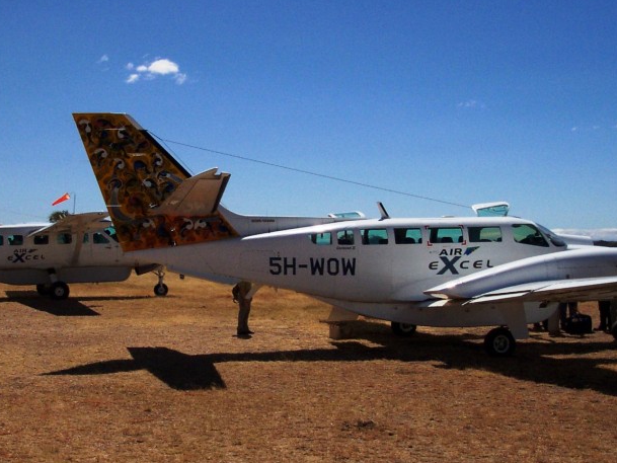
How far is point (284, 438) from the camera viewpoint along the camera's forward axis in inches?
330

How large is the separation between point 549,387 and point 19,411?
8581 millimetres

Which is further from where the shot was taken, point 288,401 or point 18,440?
point 288,401

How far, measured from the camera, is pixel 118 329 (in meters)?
18.1

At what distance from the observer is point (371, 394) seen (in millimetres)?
10918

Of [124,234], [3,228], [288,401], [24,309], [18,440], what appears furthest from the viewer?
[3,228]

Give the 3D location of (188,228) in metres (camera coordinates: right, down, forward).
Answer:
(-2.67, -0.07, 14.74)

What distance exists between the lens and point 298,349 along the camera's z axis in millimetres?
15473

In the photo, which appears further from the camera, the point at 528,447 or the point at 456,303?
the point at 456,303

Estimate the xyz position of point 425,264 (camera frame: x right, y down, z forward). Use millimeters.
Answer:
(2666, 774, 15818)

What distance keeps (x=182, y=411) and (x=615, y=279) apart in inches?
334

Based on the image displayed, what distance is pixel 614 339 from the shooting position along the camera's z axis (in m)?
17.9

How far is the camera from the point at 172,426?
875 cm

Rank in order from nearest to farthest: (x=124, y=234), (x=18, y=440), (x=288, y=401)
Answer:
1. (x=18, y=440)
2. (x=288, y=401)
3. (x=124, y=234)

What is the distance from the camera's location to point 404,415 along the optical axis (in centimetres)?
965

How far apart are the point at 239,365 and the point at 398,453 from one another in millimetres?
5746

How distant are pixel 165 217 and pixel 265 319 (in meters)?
7.29

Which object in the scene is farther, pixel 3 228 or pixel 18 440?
pixel 3 228

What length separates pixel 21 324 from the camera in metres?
18.8

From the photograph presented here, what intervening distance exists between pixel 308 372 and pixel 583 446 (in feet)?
17.8

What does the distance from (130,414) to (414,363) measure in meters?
6.67

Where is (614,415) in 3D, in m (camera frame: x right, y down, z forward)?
(4.30, 2.61, 9.92)

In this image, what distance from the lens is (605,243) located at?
60.1 ft
